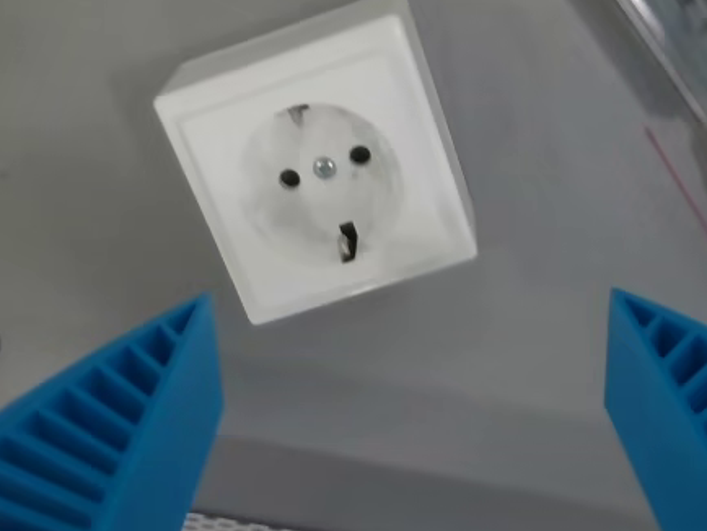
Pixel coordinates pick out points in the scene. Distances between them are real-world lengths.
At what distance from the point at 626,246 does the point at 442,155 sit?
8.4 cm

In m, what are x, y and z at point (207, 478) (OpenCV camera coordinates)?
(-0.048, 0.069, 0.323)

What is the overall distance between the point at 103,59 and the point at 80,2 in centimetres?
1.5

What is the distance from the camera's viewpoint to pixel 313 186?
25.2 cm

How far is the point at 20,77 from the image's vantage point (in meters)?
0.280

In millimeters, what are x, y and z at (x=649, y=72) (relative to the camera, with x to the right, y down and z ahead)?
(80, -52, 270)

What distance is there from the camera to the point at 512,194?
0.284m

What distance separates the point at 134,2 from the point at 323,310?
0.100 meters

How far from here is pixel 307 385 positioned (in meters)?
0.309

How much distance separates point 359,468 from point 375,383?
0.104ft

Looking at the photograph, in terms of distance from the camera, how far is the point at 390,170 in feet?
0.782

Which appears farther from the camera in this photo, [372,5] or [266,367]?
[266,367]

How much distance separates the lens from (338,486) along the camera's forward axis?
321mm

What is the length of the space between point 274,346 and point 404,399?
4.4 centimetres

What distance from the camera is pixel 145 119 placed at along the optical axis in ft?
0.925

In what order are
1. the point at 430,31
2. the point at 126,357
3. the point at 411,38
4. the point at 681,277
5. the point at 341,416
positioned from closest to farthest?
the point at 126,357 < the point at 411,38 < the point at 430,31 < the point at 681,277 < the point at 341,416

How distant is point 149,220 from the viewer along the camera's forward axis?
0.292 metres

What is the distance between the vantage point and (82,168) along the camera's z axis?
0.288 m

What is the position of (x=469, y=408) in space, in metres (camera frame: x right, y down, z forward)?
(0.037, 0.045, 0.309)

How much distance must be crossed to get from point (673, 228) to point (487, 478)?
100 millimetres

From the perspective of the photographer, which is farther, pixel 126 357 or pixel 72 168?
pixel 72 168

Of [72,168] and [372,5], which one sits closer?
[372,5]

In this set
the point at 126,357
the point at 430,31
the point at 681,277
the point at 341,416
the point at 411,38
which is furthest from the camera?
the point at 341,416
